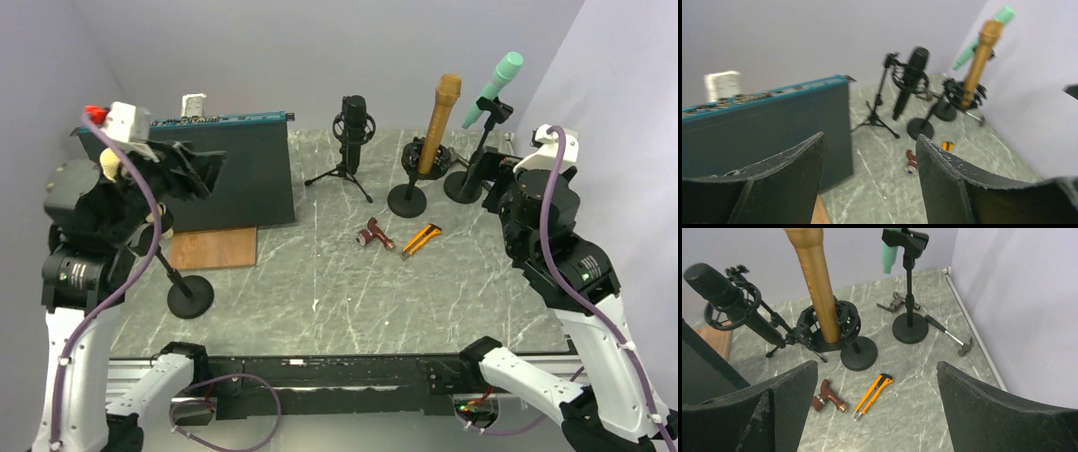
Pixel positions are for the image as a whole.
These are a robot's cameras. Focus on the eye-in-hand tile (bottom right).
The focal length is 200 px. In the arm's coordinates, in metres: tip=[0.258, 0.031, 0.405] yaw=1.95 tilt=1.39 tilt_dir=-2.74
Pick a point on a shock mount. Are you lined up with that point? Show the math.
Shock mount: pixel (846, 317)
Spot straight below the gripper: (903, 427)
Gap right in the image ≈ -0.069 m
Gap up in the image ≈ 0.132 m
Image right, in the arm's axes = (cos(yaw), sin(yaw)) = (cos(1.95), sin(1.95)) = (-0.370, 0.929)
Image up, in the arm's axes = (-sin(yaw), cos(yaw)) = (-0.929, -0.370)
Move = gap right · image right + gap up · image up = -0.069 · (-0.370, 0.929) + 0.132 · (-0.929, -0.370) = (-0.097, -0.113) m
Goal = tip + move = (0.258, 0.031) + (-0.097, -0.113) = (0.161, -0.082) m
Length of the move = √((-0.097)² + (-0.113)²) = 0.149 m
Lined up (within 0.02 m)? 0.149 ≥ 0.02, so no
